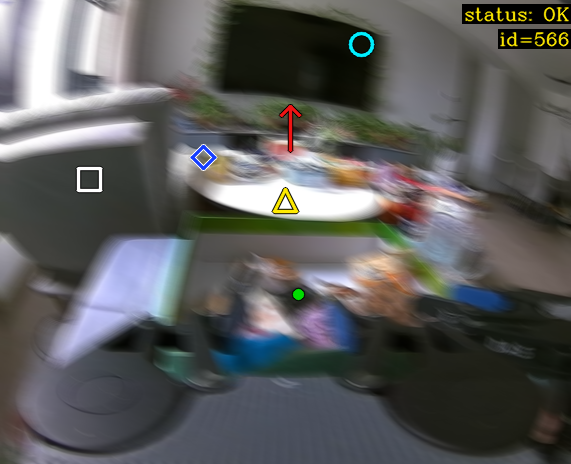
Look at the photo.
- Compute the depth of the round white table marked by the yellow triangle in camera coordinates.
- around 84 centimeters
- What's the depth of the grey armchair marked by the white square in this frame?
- around 40 centimeters
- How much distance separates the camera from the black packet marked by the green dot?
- around 27 centimeters
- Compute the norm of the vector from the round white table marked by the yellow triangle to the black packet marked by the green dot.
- around 59 centimeters
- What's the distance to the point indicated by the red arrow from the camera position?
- around 223 centimeters
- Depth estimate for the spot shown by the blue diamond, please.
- around 214 centimeters
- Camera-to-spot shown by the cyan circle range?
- around 206 centimeters
